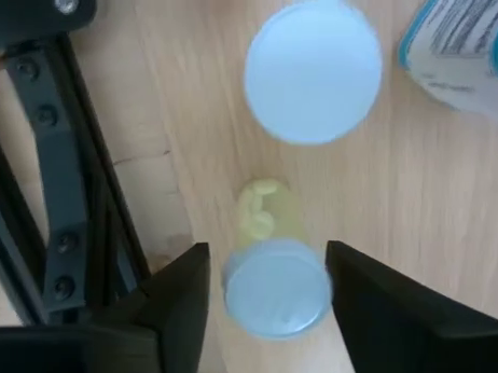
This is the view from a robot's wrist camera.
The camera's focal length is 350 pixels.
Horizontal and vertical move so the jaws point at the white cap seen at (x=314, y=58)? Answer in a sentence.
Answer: The horizontal and vertical correction to target the white cap seen at (x=314, y=58) is 0.004 metres to the right and 0.057 metres up.
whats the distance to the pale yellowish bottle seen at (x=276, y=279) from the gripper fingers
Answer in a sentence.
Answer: The distance from the fingertips to the pale yellowish bottle seen at (x=276, y=279) is 0.027 metres.
